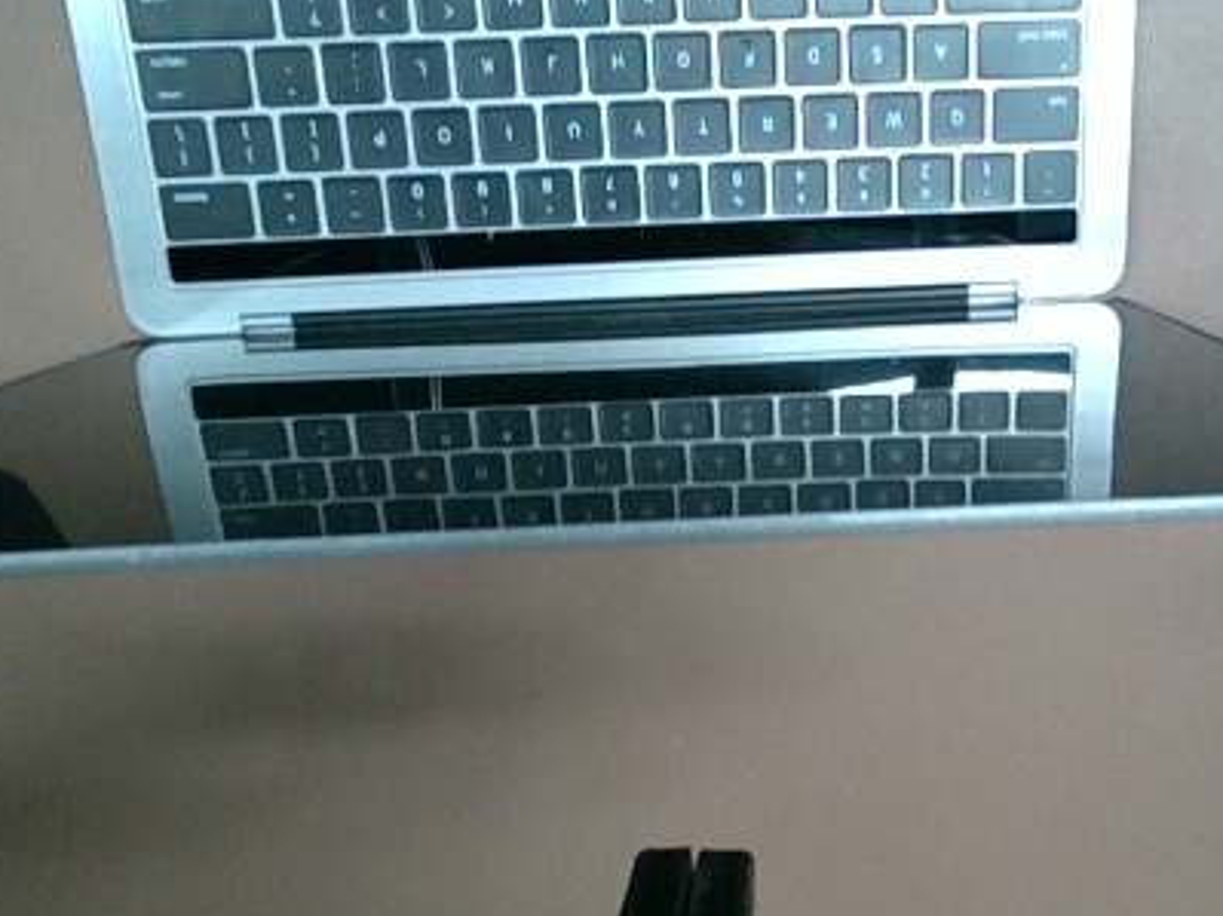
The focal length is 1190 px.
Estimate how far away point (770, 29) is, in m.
0.338
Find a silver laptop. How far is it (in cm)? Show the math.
Position in the image: (501, 32)
Opposite edges: (75, 36), (1132, 36)
Size in the image = 1132 - 75 = 1057 px
Physical size ~ 30.0 cm
Depth = focal length * physical size / size in the image = 1190 * 30.0 / 1057 = 33.8 cm
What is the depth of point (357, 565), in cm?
38.6
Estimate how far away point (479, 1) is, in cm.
33.2
